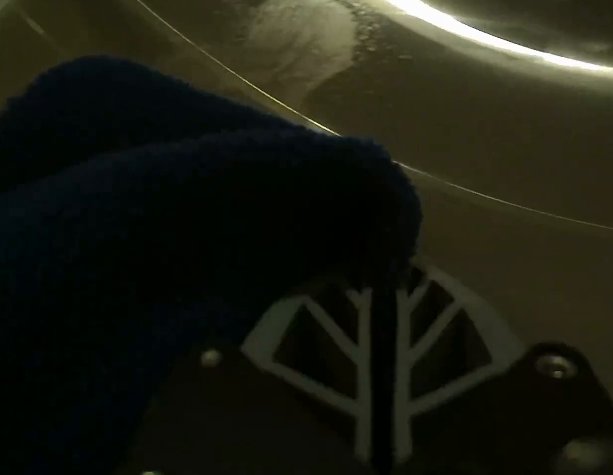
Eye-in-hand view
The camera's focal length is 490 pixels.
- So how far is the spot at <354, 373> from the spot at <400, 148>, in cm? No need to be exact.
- Just about 7 centimeters.
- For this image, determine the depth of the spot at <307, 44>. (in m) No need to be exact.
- Looks like 0.15 meters.
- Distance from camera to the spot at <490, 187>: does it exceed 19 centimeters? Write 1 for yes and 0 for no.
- 0
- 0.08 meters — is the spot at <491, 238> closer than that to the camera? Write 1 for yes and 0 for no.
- 0
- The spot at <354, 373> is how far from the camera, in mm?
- Depth: 83 millimeters.
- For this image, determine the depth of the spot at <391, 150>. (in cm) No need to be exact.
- Close to 14 centimeters.
